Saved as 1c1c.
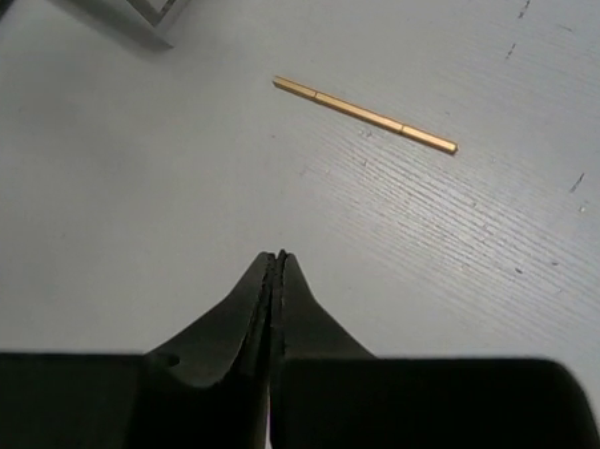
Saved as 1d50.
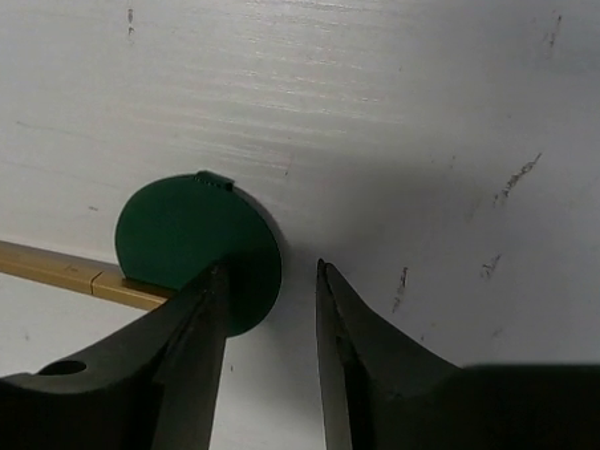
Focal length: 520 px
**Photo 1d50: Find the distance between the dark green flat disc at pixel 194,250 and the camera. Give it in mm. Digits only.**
154

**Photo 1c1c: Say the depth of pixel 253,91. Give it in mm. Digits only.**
422

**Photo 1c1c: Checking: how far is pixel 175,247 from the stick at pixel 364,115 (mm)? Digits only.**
181

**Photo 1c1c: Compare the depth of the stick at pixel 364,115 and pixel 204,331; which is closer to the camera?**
pixel 204,331

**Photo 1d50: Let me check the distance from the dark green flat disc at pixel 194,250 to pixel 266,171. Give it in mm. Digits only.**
33

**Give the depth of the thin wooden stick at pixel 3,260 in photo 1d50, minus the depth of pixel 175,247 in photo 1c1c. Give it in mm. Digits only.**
-239

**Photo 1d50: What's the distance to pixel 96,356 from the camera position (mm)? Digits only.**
81

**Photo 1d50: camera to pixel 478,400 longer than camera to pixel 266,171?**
No

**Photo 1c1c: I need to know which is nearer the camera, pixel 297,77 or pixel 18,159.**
pixel 297,77

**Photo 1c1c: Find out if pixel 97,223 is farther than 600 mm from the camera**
No

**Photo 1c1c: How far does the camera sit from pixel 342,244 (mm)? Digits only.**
374

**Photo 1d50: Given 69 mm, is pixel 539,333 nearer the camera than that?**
No

